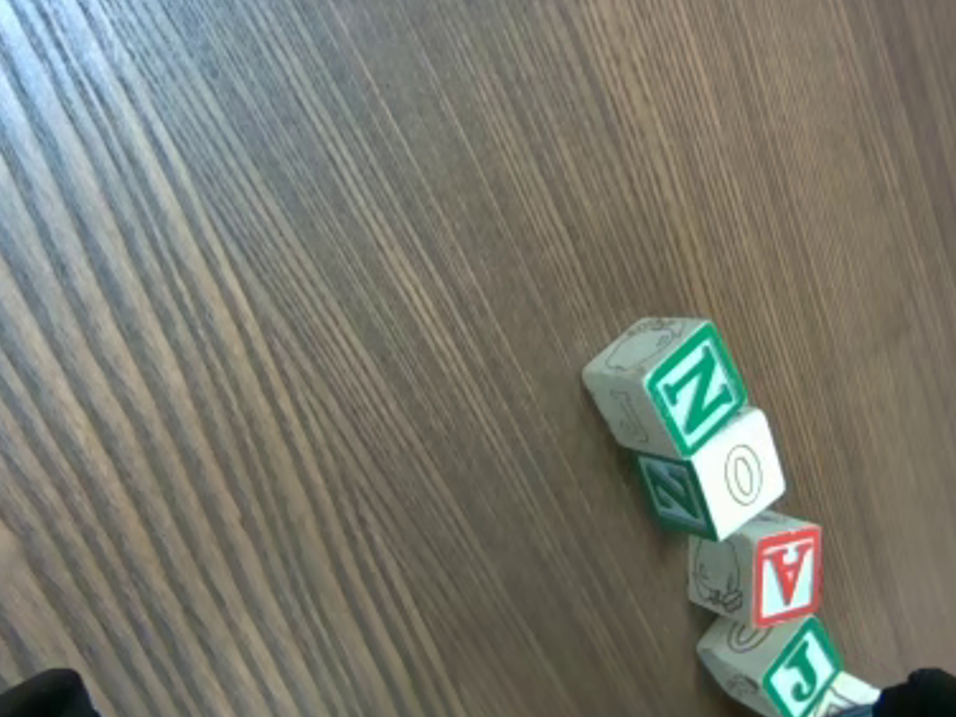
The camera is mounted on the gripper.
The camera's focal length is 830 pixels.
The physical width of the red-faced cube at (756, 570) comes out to four centimetres.
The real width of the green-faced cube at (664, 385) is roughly four centimetres.
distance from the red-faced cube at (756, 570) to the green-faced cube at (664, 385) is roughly seven centimetres
